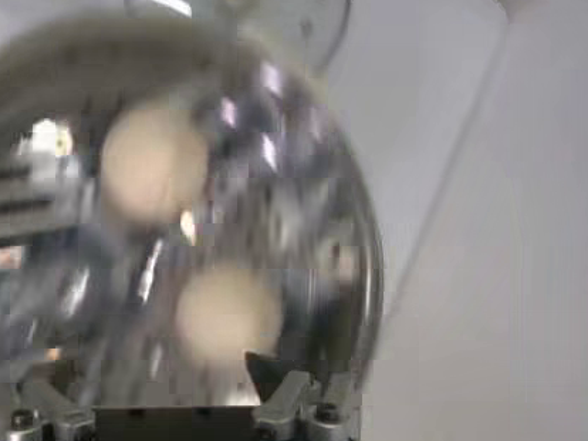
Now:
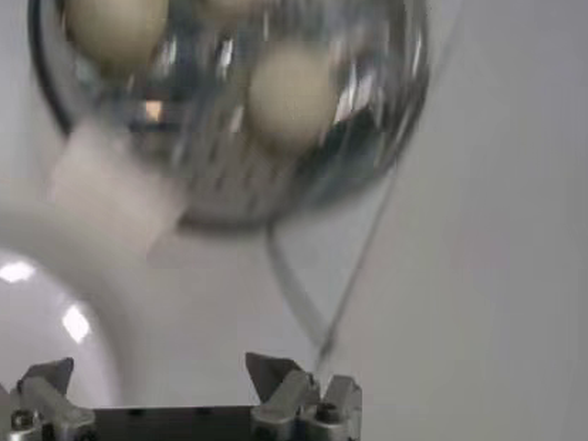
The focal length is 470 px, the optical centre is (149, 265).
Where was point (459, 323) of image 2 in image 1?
out of view
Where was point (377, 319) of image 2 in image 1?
out of view
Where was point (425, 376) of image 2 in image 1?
out of view
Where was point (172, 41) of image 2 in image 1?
[82, 273]
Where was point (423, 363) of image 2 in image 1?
out of view
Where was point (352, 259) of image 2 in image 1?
hidden
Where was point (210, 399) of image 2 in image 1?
out of view
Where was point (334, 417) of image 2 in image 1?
on the gripper
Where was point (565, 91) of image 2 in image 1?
out of view
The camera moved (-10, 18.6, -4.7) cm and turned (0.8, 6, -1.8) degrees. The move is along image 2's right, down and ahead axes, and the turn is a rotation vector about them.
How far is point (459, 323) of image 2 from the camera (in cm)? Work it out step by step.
In image 1: out of view, so can't triangulate
Estimated depth ≈ 62.4 cm
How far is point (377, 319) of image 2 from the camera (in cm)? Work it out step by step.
In image 1: out of view, so can't triangulate
Estimated depth ≈ 58.8 cm
